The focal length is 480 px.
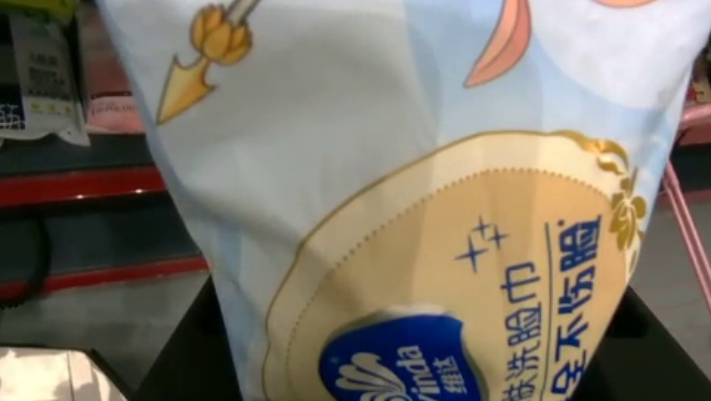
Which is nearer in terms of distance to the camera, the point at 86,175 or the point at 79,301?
the point at 86,175

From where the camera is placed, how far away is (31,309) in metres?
0.948

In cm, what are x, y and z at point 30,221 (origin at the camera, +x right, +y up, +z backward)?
(-63.8, -4.1, -95.4)

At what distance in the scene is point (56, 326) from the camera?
3.135ft

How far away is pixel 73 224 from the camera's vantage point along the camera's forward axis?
0.972 meters

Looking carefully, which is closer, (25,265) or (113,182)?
(113,182)

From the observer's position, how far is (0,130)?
1.928ft

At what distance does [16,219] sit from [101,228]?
15.1 cm

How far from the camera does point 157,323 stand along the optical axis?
1006mm

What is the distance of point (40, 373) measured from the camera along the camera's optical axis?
822 millimetres

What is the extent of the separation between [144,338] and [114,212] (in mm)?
266

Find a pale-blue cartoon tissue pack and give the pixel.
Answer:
(411, 163)

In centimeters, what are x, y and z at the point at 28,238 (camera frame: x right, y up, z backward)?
(-63.6, -7.5, -94.6)

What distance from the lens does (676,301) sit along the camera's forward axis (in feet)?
4.507

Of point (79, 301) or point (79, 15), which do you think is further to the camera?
point (79, 301)

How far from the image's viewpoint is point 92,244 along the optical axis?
97.5 centimetres

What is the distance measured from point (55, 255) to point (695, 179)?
5.477 ft

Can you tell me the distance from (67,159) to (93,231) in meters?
0.393
